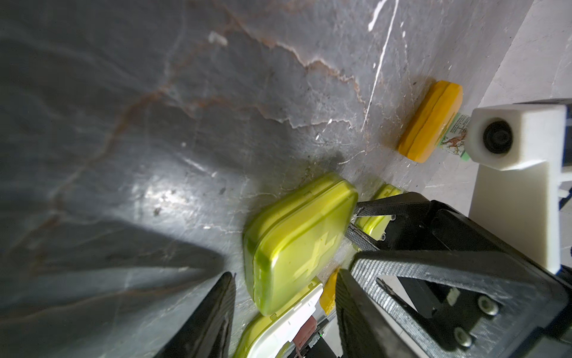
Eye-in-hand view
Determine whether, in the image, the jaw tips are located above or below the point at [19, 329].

Above

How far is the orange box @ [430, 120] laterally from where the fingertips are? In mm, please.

Right by 129 mm

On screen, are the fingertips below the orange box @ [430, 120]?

Yes

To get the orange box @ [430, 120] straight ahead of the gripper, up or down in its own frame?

Up

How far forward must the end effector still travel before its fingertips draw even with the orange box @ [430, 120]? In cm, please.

11 cm

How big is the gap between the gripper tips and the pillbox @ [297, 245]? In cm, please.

2 cm

